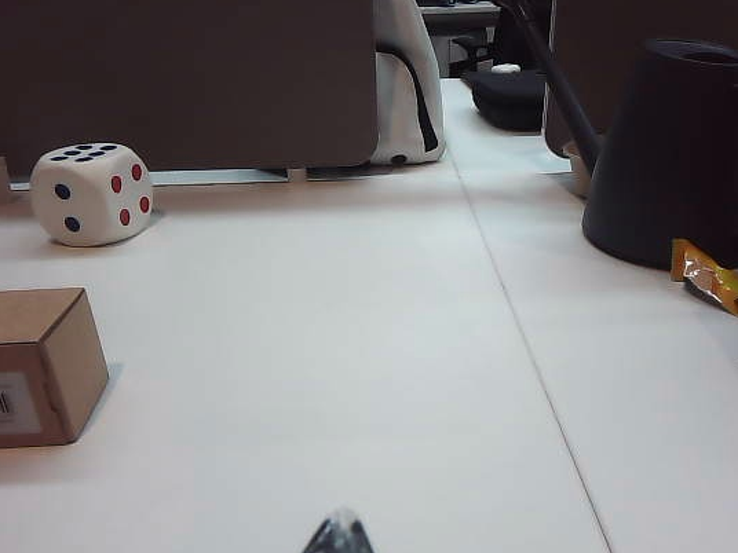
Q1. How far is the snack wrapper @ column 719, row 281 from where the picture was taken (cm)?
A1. 47.2

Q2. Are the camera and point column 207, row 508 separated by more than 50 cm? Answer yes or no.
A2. no

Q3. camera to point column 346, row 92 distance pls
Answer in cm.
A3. 70.8

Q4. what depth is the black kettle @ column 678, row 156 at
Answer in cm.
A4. 48.6

